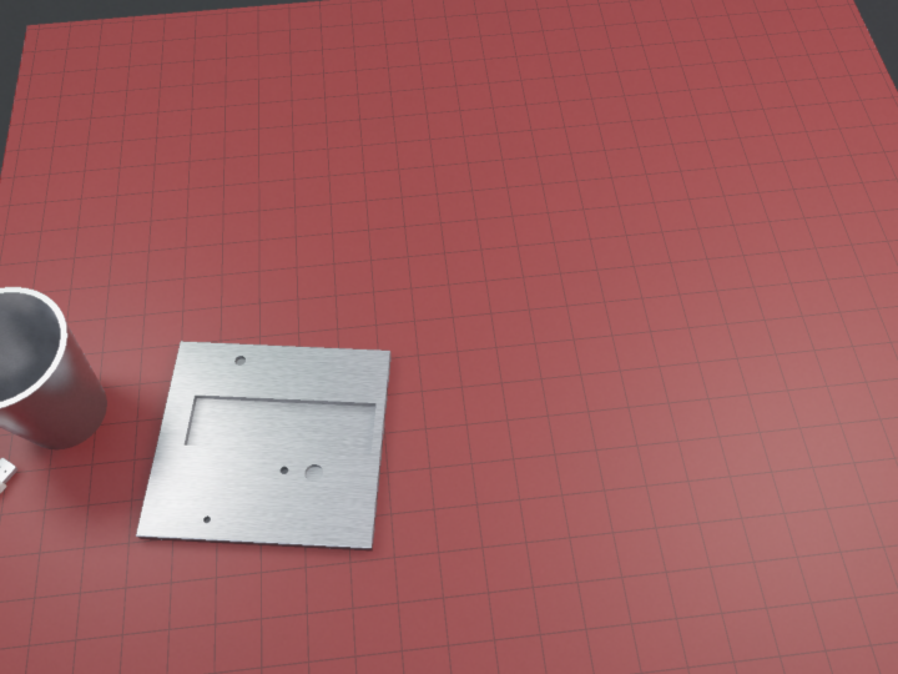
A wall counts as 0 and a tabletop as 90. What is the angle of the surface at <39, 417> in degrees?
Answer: 7
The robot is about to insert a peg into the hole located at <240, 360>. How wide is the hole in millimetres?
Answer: 8
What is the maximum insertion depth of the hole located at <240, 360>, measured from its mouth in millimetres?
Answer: 5
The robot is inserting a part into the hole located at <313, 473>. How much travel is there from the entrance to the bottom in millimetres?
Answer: 4
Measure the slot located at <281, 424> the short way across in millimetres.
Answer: 36
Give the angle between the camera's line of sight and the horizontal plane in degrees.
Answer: 62
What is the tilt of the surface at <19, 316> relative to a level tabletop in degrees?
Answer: 83
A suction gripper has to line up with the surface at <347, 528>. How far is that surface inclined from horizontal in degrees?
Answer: 0
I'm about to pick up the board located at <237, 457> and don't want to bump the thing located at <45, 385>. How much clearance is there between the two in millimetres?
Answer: 41
